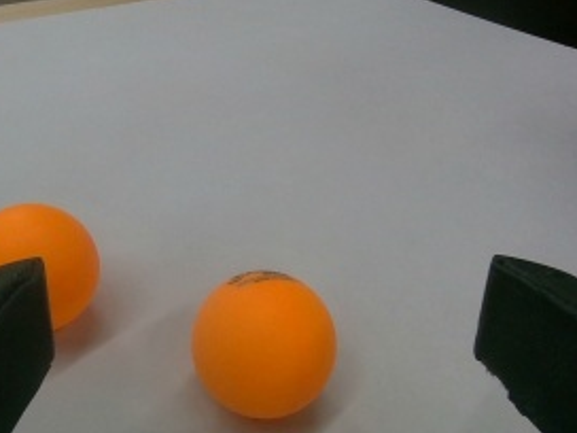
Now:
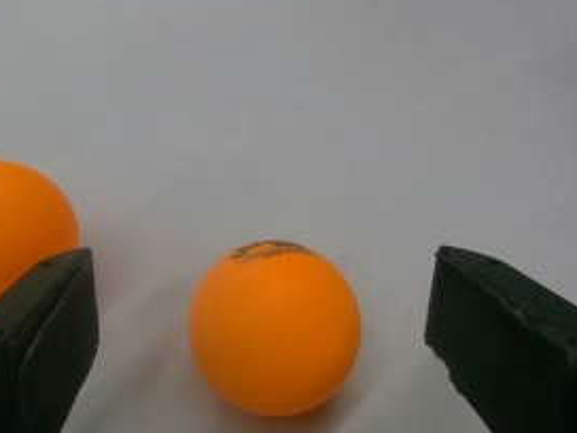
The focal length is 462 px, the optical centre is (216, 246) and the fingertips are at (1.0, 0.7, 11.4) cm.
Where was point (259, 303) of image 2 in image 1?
[250, 319]
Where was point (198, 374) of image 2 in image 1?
[199, 383]
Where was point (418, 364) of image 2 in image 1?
[392, 381]
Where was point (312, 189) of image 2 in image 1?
[302, 231]
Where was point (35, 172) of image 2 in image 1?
[65, 214]
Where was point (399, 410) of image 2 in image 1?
[375, 420]
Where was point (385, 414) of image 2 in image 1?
[363, 424]
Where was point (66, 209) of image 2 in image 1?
[90, 244]
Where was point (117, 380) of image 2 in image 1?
[126, 391]
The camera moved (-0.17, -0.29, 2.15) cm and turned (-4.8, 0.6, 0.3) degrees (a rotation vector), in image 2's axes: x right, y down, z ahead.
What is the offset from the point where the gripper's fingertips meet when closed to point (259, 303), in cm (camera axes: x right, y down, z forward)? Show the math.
Match in image 1: (250, 319)
Lens distortion: small
Without the rotation = (250, 319) rotated by (4.8, -0.6, -0.3) degrees = (245, 280)
Parallax in y = 280 - 303 = -23 px
Pixels from centre = 280 - 246 = 34 px
Depth = (focal length × move down - pixels from centre × move ahead) / parallax = (462 × (-0.29) - 34 × 2.15) / (-23) = (-133.98 - 73.1) / (-23) = -207.08 / (-23) = 9.0 cm
Right of the camera = (x - centre x) × depth / focal length = (259 - 216) × 9.0 / 462 = 0.8 cm
Down from the camera = (y - centre y) × depth / focal length = (303 - 246) × 9.0 / 462 = 1.1 cm
From the fingertips = (right, down, depth) - fingertips = (0.8, 1.1, 9.0) - (1.0, 0.7, 11.4) = (-0.2, 0.4, -2.4) cm
Between the fingers? yes
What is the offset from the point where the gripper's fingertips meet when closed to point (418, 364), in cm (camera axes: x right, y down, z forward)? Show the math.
Match in image 1: (392, 381)
Lens distortion: small
Without the rotation = (392, 381) rotated by (4.8, -0.6, -0.3) degrees = (384, 339)
Parallax in x = 384 - 418 = -34 px
Pixels from centre = 384 - 216 = 168 px
Depth = (focal length × move right - pixels from centre × move ahead) / parallax = (462 × (-0.17) - 168 × 2.15) / (-34) = (-78.54 - 361.2) / (-34) = -439.74 / (-34) = 12.9 cm
Right of the camera = (x - centre x) × depth / focal length = (418 - 216) × 12.9 / 462 = 5.6 cm
Down from the camera = (y - centre y) × depth / focal length = (364 - 246) × 12.9 / 462 = 3.3 cm
From the fingertips = (right, down, depth) - fingertips = (5.6, 3.3, 12.9) - (1.0, 0.7, 11.4) = (4.6, 2.6, 1.5) cm
Between the fingers? no
